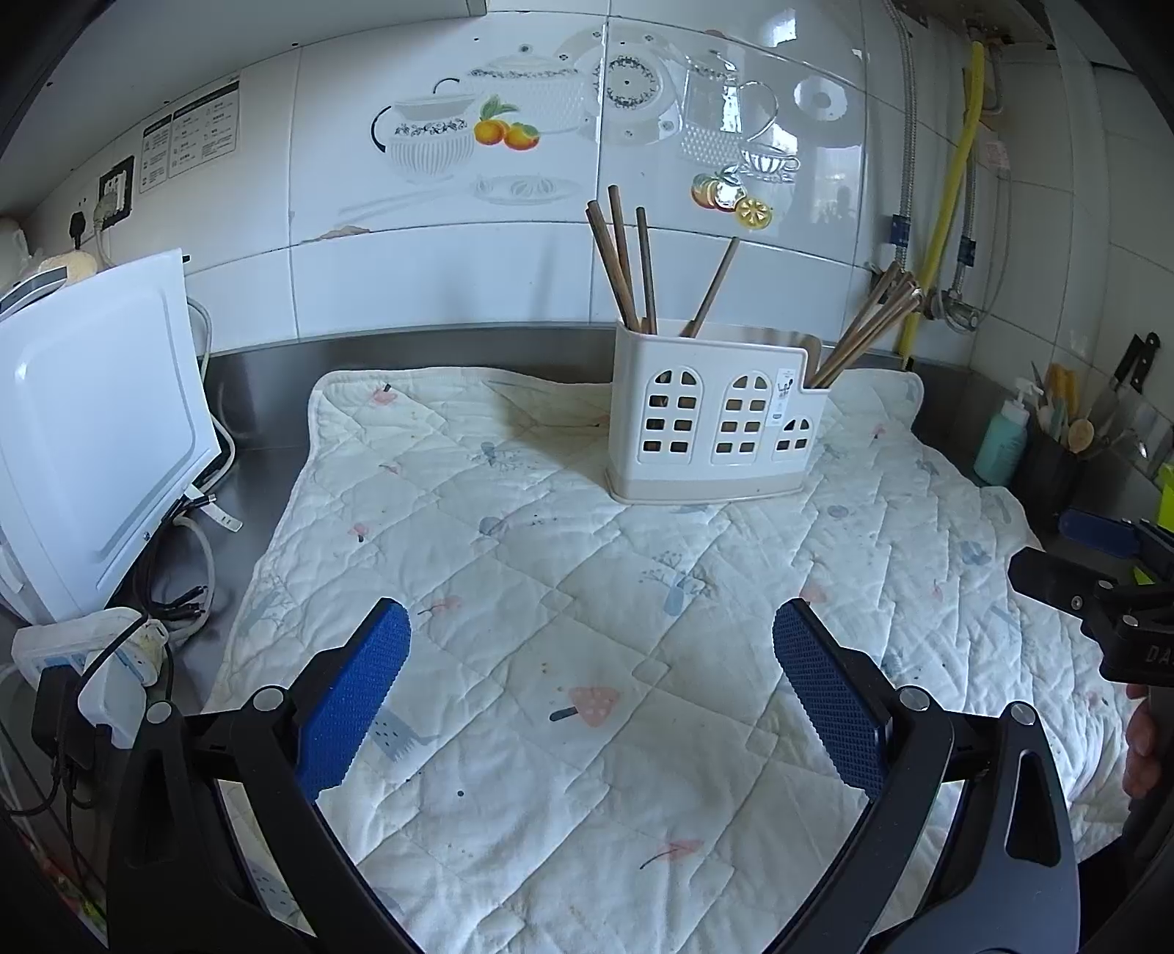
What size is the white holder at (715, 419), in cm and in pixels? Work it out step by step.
Actual size ~ 15.8 cm
Edge pixels: (713, 502), (722, 324)
Apparent size = sqrt((722 - 713)**2 + (502 - 324)**2) = 178 px
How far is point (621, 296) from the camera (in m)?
0.303
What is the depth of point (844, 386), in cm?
50.6
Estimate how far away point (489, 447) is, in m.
0.444
